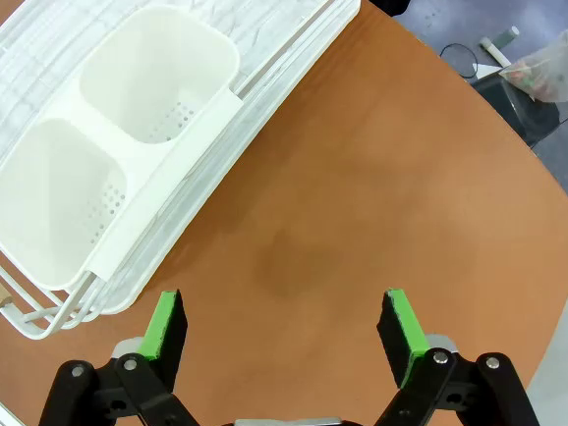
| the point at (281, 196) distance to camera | 32 cm. |
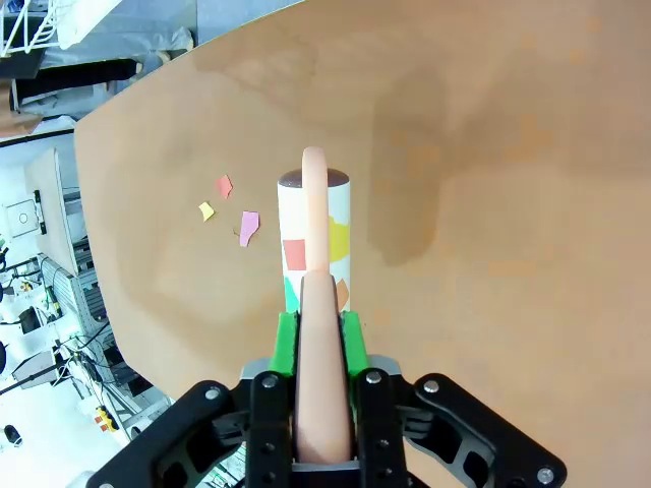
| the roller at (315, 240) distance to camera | 19 cm. |
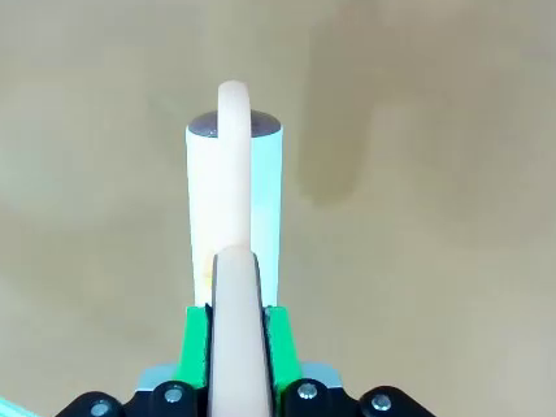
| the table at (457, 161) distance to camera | 34 cm. |
